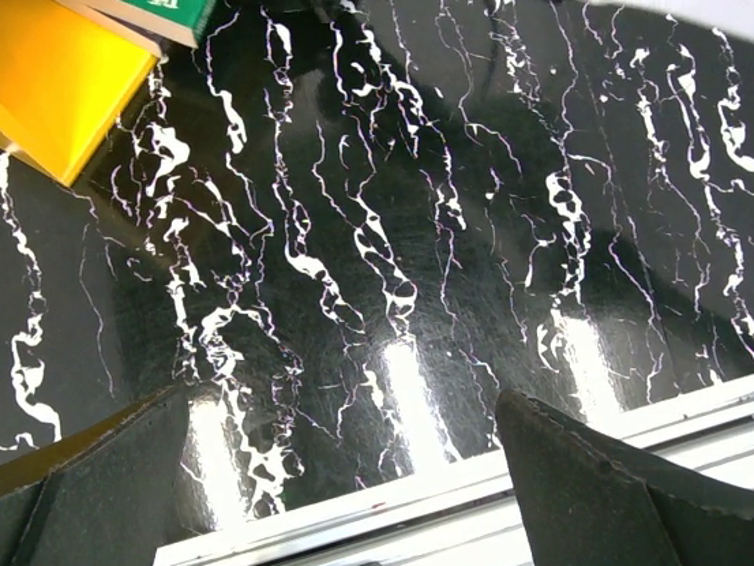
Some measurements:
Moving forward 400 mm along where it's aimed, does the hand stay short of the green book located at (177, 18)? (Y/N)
N
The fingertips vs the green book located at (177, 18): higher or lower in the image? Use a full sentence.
In the image, the fingertips appear lower than the green book located at (177, 18).
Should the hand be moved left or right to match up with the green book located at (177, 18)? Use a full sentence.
To grasp the green book located at (177, 18), the jaws have to slide left.
